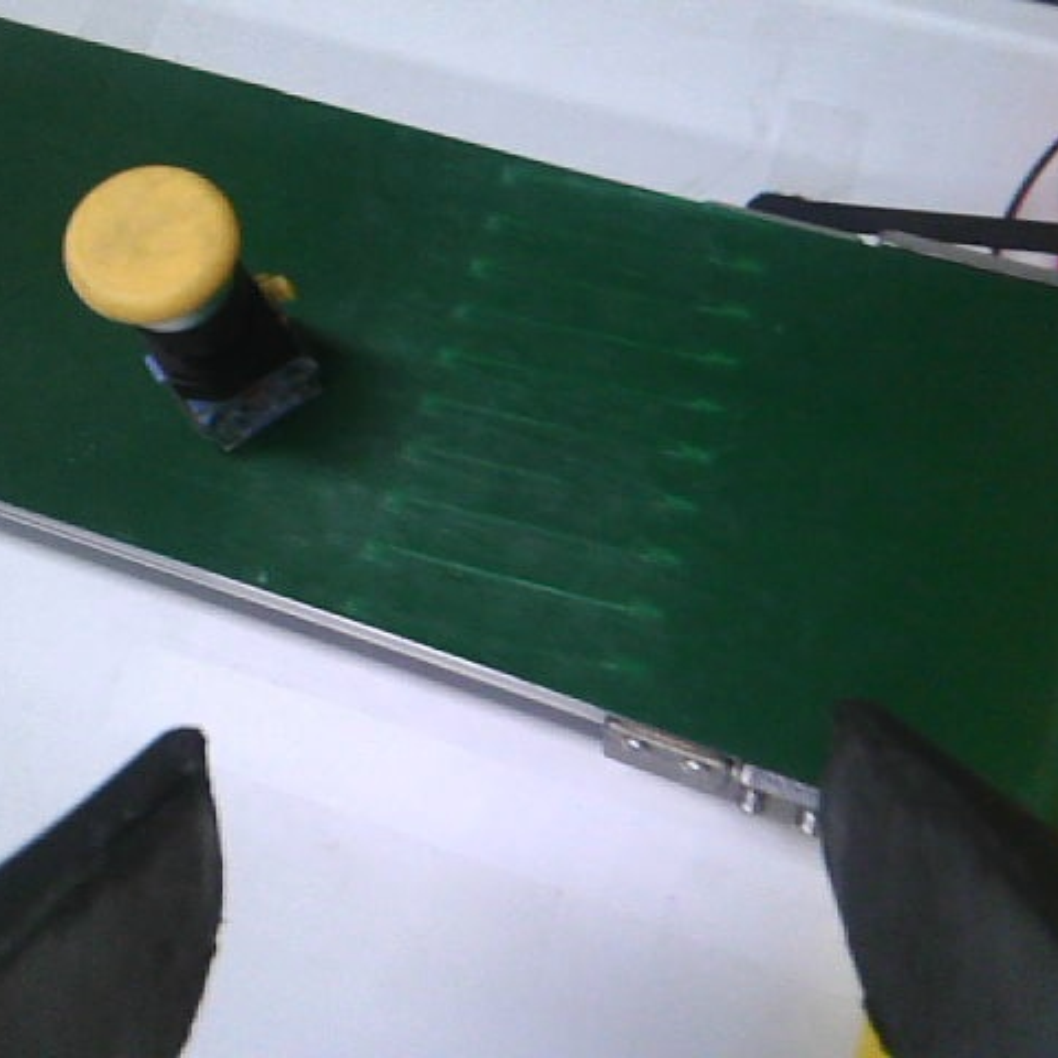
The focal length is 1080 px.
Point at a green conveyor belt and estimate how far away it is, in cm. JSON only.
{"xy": [715, 472], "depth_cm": 29.0}
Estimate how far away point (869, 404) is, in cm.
29.3
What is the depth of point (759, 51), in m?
0.415
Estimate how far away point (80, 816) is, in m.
0.093
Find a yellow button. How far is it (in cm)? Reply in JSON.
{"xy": [155, 232], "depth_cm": 23.3}
